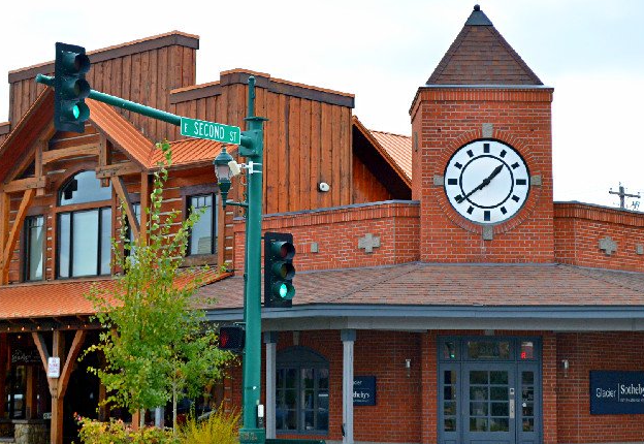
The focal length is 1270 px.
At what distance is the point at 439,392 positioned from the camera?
2448cm

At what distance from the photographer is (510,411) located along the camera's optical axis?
24.4 metres

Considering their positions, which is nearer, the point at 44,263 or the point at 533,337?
the point at 533,337

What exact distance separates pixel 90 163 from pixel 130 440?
12.0m

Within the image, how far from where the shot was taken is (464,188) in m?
25.5

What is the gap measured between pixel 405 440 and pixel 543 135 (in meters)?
6.67

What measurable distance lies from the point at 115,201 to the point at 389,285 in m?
10.0

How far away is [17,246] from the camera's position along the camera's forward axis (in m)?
33.7

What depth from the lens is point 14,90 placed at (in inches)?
1391

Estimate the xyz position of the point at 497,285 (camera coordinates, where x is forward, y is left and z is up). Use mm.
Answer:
(23653, -3287, -1186)

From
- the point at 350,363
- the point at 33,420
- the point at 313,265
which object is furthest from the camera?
the point at 33,420

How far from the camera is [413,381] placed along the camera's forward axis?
2488cm

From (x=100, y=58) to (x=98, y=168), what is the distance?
3876 mm

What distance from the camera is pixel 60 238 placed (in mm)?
32811

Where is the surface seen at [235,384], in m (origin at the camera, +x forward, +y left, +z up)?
(27.29, 1.86, -3.50)

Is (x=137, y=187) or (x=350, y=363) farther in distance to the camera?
(x=137, y=187)

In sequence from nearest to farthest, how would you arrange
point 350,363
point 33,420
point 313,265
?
point 350,363 < point 313,265 < point 33,420

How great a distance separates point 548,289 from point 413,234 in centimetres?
342

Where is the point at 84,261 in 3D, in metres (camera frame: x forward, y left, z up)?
(32.18, 6.05, -1.01)

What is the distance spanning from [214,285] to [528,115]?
25.3ft

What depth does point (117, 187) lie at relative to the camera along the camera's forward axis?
3038cm

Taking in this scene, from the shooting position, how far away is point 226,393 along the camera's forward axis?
27.6 m

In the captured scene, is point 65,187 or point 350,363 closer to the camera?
point 350,363
